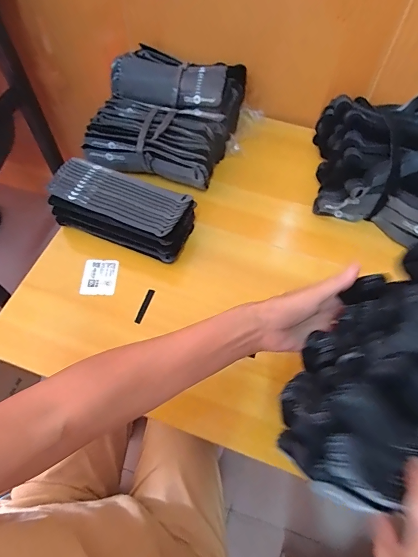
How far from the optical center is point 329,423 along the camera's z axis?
249 millimetres

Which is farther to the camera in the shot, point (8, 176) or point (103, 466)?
point (8, 176)

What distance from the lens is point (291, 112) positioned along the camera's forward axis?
0.853m

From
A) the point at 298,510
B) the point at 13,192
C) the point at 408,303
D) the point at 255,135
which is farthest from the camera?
the point at 13,192

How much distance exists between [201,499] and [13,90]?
31.94 inches

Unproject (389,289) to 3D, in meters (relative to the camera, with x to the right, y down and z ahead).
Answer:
(0.165, 0.010, 0.325)

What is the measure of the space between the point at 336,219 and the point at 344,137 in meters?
0.132

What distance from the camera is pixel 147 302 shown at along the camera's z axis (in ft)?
1.663

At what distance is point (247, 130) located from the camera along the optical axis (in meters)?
0.677

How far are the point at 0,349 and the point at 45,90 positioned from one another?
828 millimetres

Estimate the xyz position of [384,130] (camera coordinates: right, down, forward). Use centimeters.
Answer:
(26.9, -22.6, 54.4)

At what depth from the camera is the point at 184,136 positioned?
0.569m

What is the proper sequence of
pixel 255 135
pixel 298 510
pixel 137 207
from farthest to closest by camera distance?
pixel 298 510 > pixel 255 135 > pixel 137 207

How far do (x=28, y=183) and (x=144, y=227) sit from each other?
112.3 centimetres

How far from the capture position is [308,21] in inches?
28.08

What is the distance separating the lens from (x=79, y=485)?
47.5 centimetres

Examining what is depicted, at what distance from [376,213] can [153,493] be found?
0.520 m

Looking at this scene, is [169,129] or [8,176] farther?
[8,176]

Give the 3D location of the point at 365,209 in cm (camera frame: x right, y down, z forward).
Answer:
(24.7, -10.8, 56.3)

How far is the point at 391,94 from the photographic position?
1.975ft

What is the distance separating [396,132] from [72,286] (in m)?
0.550

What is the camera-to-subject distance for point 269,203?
0.621m
